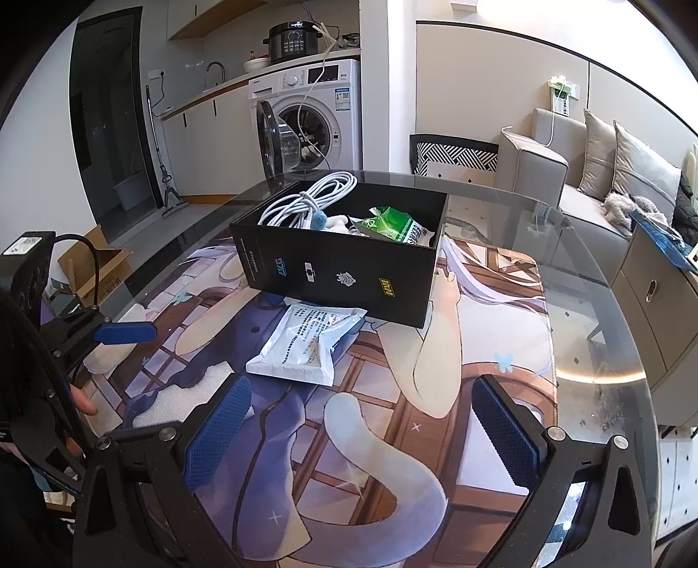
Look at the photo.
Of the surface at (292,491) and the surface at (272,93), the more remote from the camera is the surface at (272,93).
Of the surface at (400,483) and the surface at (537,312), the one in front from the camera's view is the surface at (400,483).
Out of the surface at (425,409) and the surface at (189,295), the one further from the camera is the surface at (189,295).
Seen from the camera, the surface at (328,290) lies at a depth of 219 millimeters.
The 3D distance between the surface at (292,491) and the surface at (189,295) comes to 235 millimeters.
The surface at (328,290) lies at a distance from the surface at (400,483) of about 154 millimeters.
